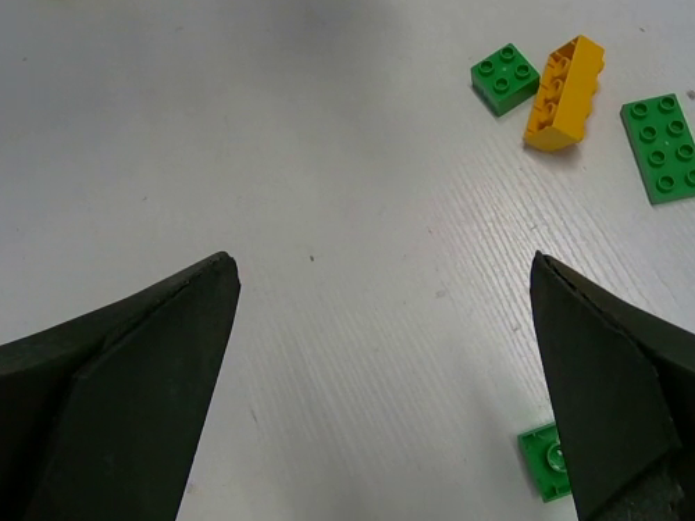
Prompt: With x increasing toward the image's left edge, which of the green brick seen at [670, 163] or the small green lego seen at [503, 79] has the larger x?
Response: the small green lego

Prompt: If the camera were centred on the green brick seen at [670, 163] and should pan to centre the small green lego seen at [503, 79], which pan direction would be an error, left or right?
Response: right

